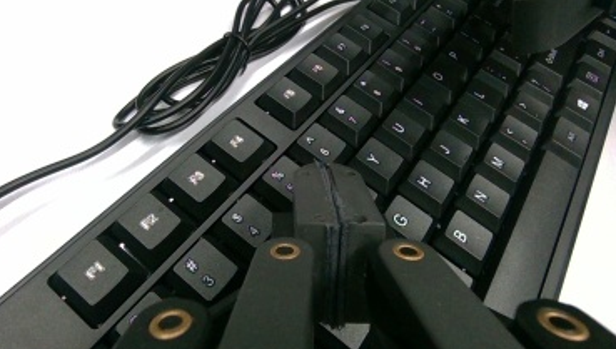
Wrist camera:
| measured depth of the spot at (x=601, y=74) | 18.5 cm |
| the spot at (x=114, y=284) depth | 9.3 cm |
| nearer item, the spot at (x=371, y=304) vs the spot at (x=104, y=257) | the spot at (x=371, y=304) |
